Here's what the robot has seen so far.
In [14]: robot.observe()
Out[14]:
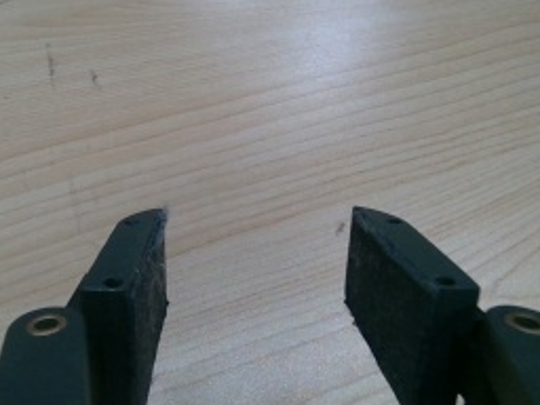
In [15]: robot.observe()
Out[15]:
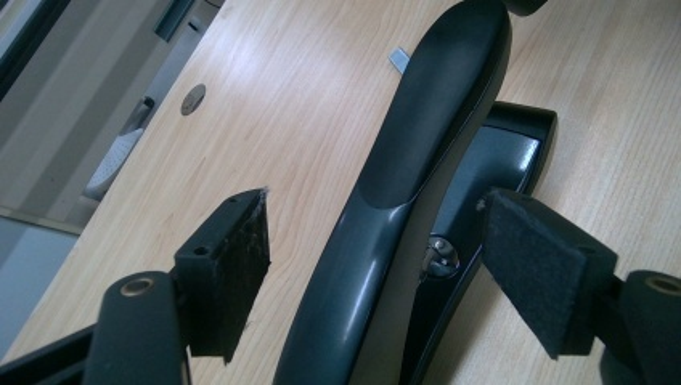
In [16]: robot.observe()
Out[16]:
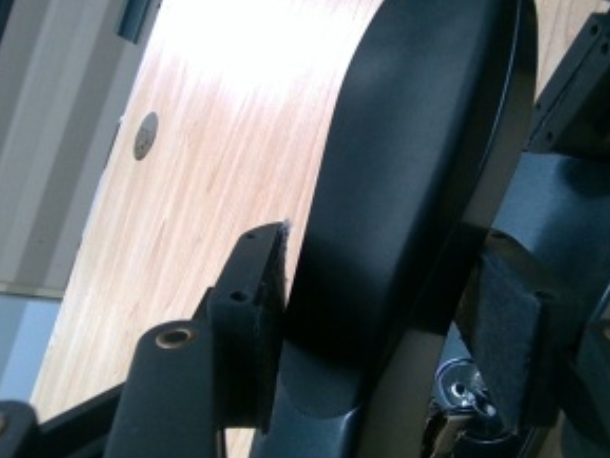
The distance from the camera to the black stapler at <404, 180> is 2.7 inches.
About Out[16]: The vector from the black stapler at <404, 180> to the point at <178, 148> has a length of 13.8 inches.
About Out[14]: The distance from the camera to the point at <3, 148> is 7.7 inches.
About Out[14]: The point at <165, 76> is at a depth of 9.3 inches.
